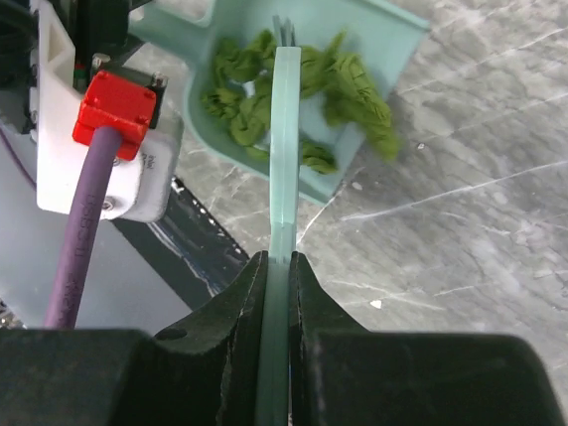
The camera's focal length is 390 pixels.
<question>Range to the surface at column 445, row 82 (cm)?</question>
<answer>approximately 24.3 cm</answer>
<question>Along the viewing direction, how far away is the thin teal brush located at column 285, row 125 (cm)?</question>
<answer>approximately 13.7 cm</answer>
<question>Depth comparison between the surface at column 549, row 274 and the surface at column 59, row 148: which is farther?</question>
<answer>the surface at column 549, row 274</answer>
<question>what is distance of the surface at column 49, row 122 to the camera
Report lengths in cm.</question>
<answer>approximately 12.5 cm</answer>
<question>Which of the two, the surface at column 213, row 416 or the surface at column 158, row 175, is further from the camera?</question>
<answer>the surface at column 158, row 175</answer>
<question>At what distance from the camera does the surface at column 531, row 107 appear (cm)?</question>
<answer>approximately 22.7 cm</answer>
